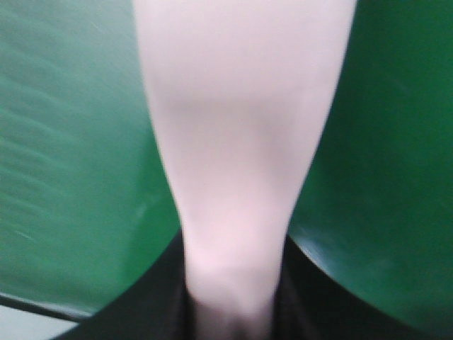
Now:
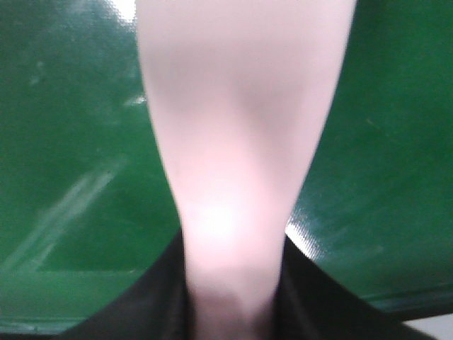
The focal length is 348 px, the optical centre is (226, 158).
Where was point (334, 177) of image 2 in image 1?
[410, 239]
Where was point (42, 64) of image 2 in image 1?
hidden
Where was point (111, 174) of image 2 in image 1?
hidden
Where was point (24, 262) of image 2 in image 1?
hidden
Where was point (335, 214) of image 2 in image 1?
[408, 265]
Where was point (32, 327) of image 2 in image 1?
hidden
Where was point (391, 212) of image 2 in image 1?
[448, 267]
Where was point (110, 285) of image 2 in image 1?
hidden
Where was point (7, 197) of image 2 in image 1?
hidden
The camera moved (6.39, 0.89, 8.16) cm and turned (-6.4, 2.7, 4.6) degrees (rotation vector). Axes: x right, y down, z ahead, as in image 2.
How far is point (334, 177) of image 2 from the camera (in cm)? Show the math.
In image 1: (410, 239)
Lens distortion: small
With the camera's turn undone = (410, 239) rotated by (6.4, -2.7, -4.6) degrees = (391, 184)
Parallax in x = 391 − 334 = 57 px
Pixels from centre = 391 − 226 = 165 px
Depth = (focal length × move right − pixels from centre × move ahead) ÷ parallax = (348 × 6.39 − 165 × 8.16) ÷ 57 = (2223.72 − 1346.4) ÷ 57 = 877.32 ÷ 57 = 15.4 cm
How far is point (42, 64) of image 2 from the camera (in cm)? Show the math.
In image 1: hidden, so can't triangulate
Depth ≈ 14.0 cm
